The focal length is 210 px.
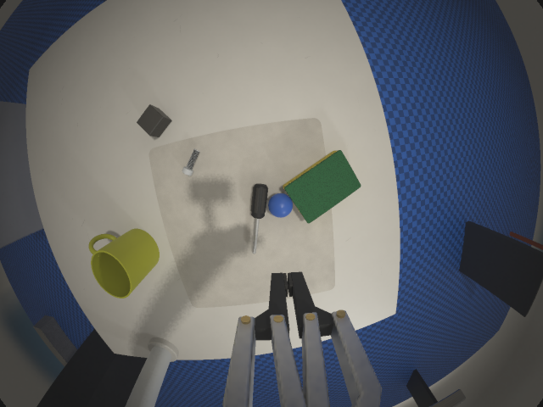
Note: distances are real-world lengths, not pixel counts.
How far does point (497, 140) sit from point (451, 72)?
91.7 cm

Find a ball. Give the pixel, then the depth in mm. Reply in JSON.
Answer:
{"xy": [280, 205], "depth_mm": 317}

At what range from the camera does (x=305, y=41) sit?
0.296 meters

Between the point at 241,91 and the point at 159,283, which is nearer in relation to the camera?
the point at 241,91

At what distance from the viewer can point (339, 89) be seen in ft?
1.047

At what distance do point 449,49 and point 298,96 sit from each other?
191.9 centimetres

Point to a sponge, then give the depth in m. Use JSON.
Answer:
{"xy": [322, 186], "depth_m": 0.321}

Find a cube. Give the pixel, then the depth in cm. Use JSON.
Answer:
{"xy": [153, 121], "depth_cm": 27.9}

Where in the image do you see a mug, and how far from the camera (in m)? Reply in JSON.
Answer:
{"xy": [130, 254], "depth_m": 0.277}

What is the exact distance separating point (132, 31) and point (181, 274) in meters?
0.534

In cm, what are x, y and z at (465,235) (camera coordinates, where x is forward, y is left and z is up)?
(125.9, -171.5, -28.1)

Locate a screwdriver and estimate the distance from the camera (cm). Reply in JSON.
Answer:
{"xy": [258, 208], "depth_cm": 33.2}

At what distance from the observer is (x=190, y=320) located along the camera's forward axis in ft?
1.327

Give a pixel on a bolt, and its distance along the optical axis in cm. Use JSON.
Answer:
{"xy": [191, 163], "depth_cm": 32.1}

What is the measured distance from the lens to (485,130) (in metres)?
1.084

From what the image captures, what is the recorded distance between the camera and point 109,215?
13.56 inches

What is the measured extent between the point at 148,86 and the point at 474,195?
7.255 ft

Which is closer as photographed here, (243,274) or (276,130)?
(276,130)

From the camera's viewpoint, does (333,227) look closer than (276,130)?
No

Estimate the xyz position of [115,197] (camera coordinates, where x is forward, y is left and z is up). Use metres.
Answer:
(0.338, 0.313, 0.013)

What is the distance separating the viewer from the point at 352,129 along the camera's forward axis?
0.335 metres

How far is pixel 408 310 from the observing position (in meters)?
1.391

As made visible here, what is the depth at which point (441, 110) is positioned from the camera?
41.23 inches
